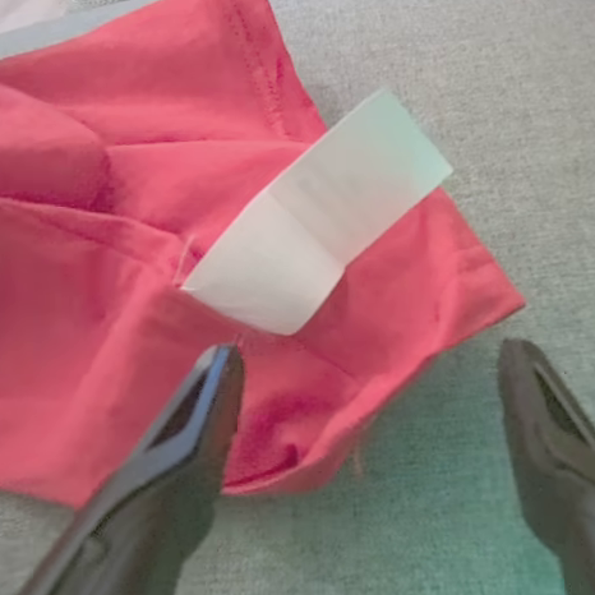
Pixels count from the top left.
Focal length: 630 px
Q: Depth reading at the white label seen at <309, 225>? Roughly is fine.
A: Depth: 14 cm.
Q: Could you tell me whether the white label seen at <309, 225> would fit into a gap 1.3 cm wide? (yes/no)
A: No.
Q: What is the maximum extent of the white label seen at <309, 225>? Roughly is fine.
A: 6 cm, roughly.
